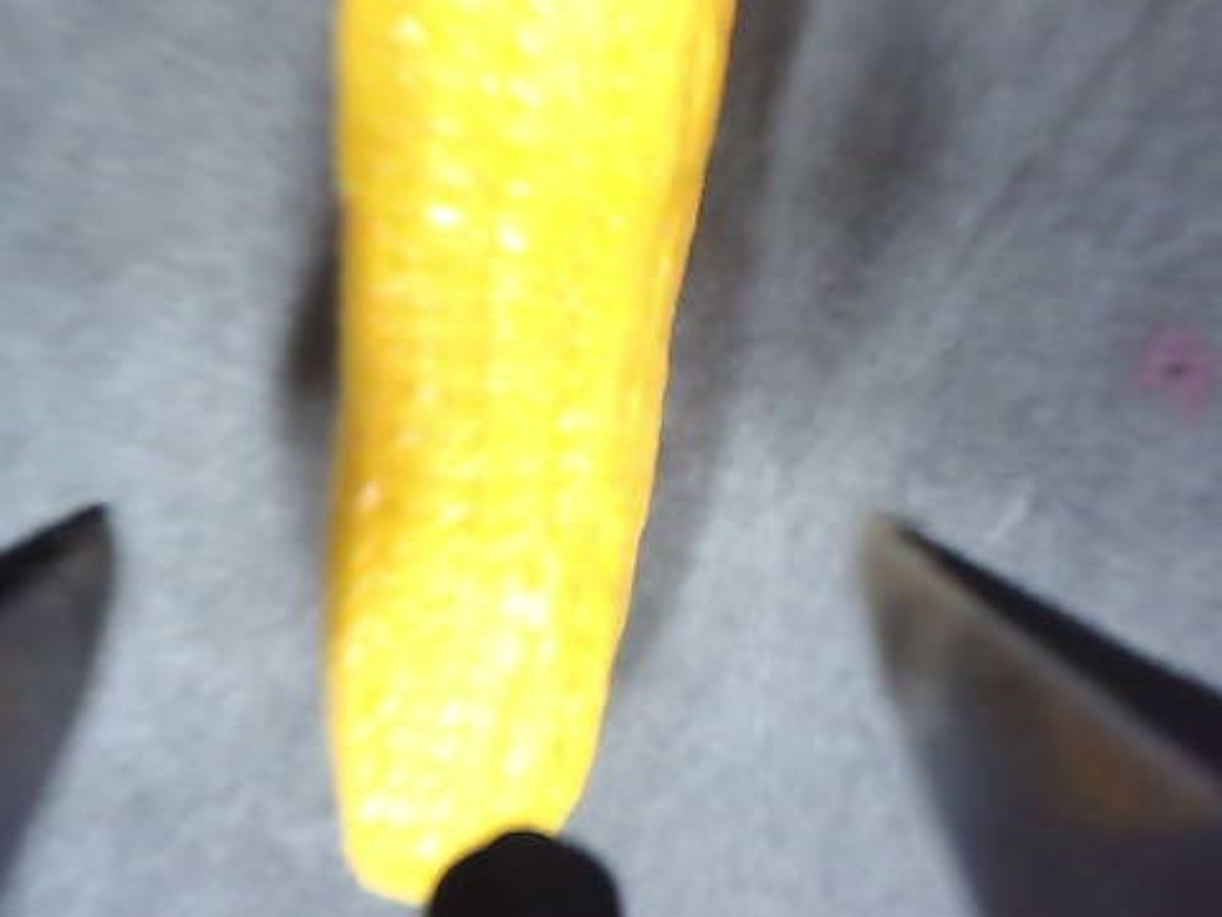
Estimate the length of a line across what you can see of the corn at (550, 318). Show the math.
Actual size ≈ 3.6 cm
Edge pixels: (342, 313), (673, 322)
Apparent size = √((673 - 342)² + (322 - 313)²) = 331 px
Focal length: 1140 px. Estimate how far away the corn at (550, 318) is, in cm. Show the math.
Distance = focal length × actual size / apparent size = 1140 × 3.6 / 331 = 12.4 cm
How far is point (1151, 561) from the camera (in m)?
0.149
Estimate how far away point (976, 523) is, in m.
0.151
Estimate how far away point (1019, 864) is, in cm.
10.3
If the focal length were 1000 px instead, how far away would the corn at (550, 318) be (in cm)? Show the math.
Distance = focal length × actual size / apparent size = 1000 × 3.6 / 331 = 10.9 cm
